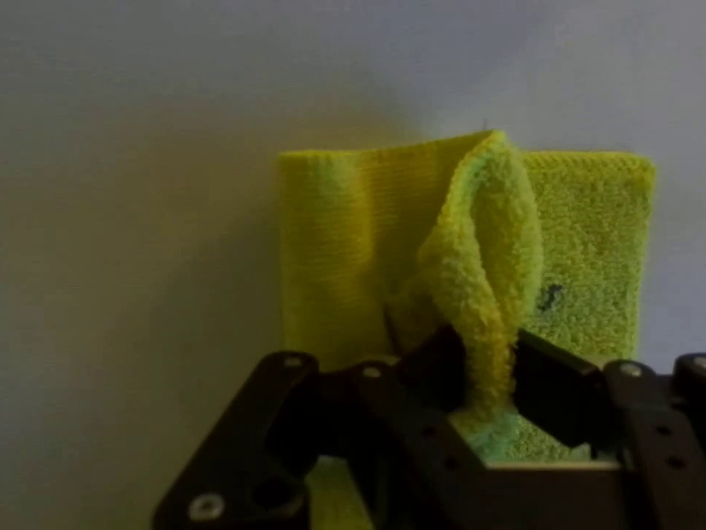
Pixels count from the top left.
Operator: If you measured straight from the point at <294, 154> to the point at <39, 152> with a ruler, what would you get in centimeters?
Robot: Just about 7.3 centimeters.
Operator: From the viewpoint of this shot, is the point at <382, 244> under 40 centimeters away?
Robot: yes
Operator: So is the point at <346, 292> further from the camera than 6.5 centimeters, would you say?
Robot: yes
